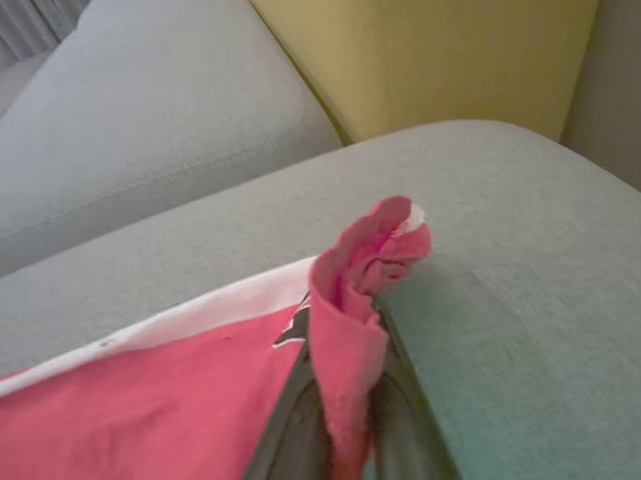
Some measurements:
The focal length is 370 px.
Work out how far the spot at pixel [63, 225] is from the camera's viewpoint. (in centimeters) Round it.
Around 45 cm
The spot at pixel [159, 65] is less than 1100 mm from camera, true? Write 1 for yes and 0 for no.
1
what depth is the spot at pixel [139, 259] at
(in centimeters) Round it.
Around 27 cm
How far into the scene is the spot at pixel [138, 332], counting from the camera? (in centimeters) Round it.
Around 19 cm
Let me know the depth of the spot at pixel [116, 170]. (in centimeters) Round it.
Around 46 cm
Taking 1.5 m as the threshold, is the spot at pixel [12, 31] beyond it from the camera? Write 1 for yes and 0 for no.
1
